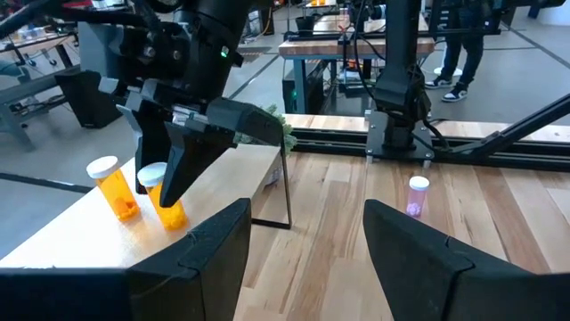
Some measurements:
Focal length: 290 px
Operator: Give me the range from the camera to the shelf board at (80, 236). I need it in millimetres. Answer in JSON.
Robot: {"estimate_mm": 274}
Operator: Let me know the depth of point (99, 53). I need it in millimetres. Answer in JSON.
Robot: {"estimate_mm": 217}
Operator: Where along the depth axis is point (531, 201), counting from the camera, in millimetres? Answer in JSON.
Robot: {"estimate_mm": 447}
Operator: Camera distance of point (240, 182), in millimetres? Answer in JSON.
Robot: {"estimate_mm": 321}
Operator: Say the depth of point (273, 99). I need it in millimetres. Answer in JSON.
Robot: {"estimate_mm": 3128}
Operator: What's the distance from my viewpoint to point (443, 122), in millimetres? Answer in JSON.
Robot: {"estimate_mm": 657}
Operator: Is point (462, 86) at a shallower depth than point (166, 227)? Answer in JSON.
Robot: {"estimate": false}
